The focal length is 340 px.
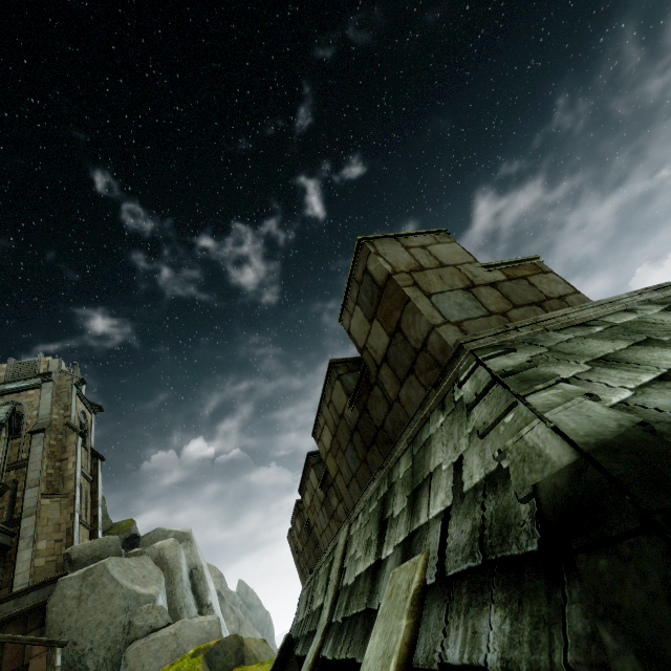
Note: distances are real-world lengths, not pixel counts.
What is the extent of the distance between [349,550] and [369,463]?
4.60ft

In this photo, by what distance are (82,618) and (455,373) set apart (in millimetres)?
22509

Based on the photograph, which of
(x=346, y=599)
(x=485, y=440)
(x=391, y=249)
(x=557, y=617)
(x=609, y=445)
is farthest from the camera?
(x=346, y=599)

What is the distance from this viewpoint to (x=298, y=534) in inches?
457

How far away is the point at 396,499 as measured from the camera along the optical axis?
10.9 ft

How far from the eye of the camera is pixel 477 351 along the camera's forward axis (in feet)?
7.84

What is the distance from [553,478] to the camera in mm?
1223

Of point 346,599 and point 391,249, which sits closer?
point 391,249

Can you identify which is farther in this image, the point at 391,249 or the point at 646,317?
the point at 391,249

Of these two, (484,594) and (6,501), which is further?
(6,501)

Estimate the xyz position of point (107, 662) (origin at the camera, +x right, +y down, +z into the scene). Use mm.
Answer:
(-10137, 14518, 14914)

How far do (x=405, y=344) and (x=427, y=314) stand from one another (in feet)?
1.50

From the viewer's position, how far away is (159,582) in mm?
19016

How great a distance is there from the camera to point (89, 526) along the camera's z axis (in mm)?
23016

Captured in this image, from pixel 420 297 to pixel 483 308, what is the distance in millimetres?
658

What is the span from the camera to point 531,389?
1759 mm

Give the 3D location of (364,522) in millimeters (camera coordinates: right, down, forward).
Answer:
(389, 2525, 4527)

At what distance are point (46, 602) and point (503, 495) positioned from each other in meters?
24.4

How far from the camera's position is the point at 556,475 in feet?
3.98

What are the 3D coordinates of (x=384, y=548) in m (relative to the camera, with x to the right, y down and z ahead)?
(0.48, 2.08, 3.28)

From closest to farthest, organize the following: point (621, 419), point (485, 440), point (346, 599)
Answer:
1. point (621, 419)
2. point (485, 440)
3. point (346, 599)

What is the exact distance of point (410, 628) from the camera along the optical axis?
6.15ft

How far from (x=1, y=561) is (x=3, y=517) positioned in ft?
8.23
